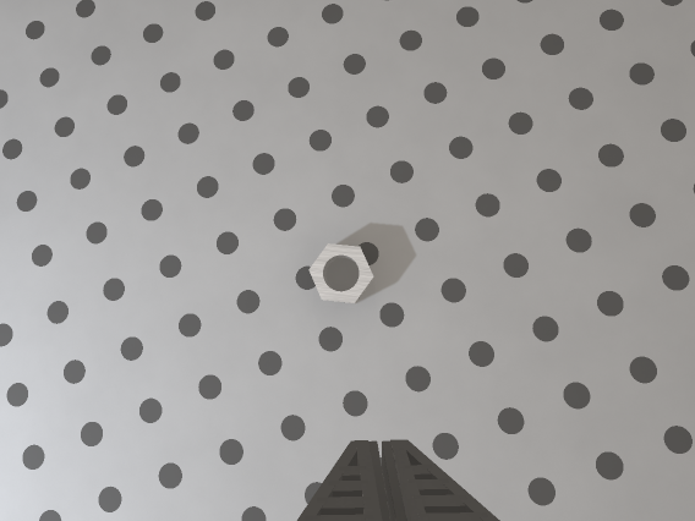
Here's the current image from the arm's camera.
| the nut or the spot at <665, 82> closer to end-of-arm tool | The nut |
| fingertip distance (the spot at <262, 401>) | 24.6cm |
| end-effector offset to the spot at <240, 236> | 7.6cm left, 0.4cm up, 25.6cm forward |
